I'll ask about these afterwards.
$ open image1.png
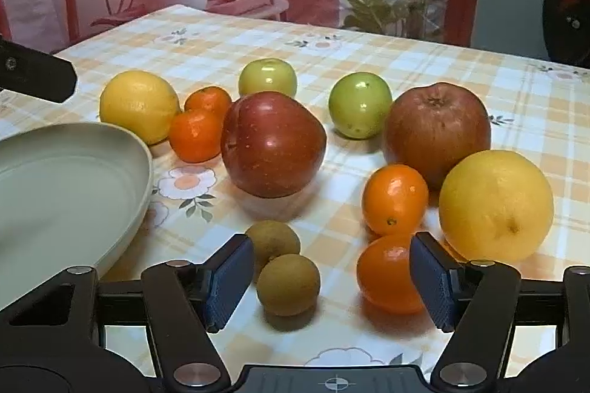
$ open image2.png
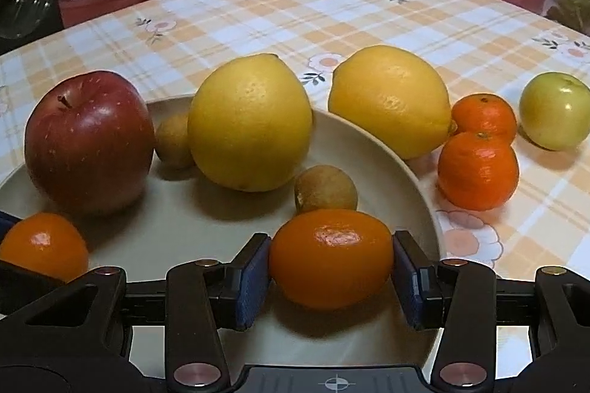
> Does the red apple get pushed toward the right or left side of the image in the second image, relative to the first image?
Left
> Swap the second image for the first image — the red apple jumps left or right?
Right
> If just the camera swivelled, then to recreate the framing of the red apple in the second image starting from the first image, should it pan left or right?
Right
